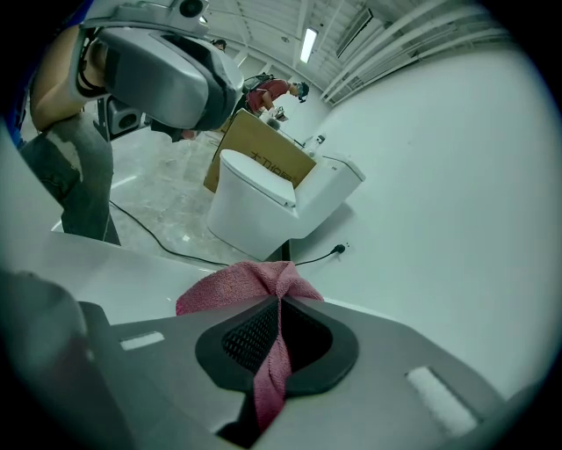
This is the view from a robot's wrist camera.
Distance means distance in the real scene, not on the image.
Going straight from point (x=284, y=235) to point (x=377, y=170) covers 60.9 centimetres.
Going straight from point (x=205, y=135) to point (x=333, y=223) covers 228.8 centimetres.
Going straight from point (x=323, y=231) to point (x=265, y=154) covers 63.7 centimetres.
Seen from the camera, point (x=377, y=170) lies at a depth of 58.7 centimetres.
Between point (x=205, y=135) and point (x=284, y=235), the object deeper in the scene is point (x=205, y=135).
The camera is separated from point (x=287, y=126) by 317.9 centimetres.
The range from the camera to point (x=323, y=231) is 73.6 centimetres.
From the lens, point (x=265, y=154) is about 83.5 centimetres away.
